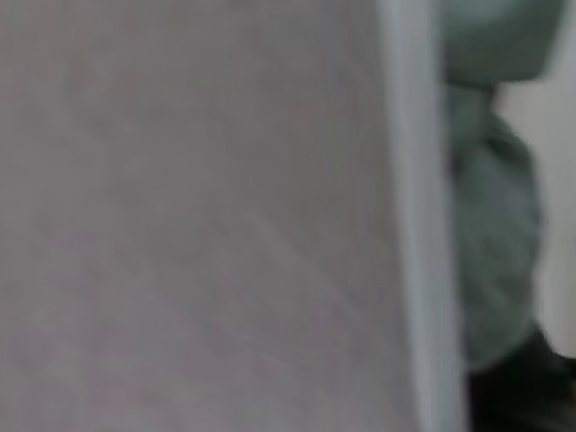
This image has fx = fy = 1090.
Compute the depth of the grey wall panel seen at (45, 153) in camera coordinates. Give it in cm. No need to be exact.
59 centimeters

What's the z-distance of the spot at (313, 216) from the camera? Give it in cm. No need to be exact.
77 centimeters

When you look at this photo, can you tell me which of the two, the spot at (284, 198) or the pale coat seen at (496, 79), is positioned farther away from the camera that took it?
the pale coat seen at (496, 79)

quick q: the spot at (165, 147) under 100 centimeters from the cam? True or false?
true

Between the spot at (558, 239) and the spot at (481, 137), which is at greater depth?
the spot at (558, 239)

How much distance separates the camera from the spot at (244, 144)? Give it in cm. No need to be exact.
71 centimeters

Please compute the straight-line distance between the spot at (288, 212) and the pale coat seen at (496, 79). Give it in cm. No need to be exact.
32 centimeters

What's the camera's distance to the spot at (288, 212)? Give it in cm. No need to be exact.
75 centimeters

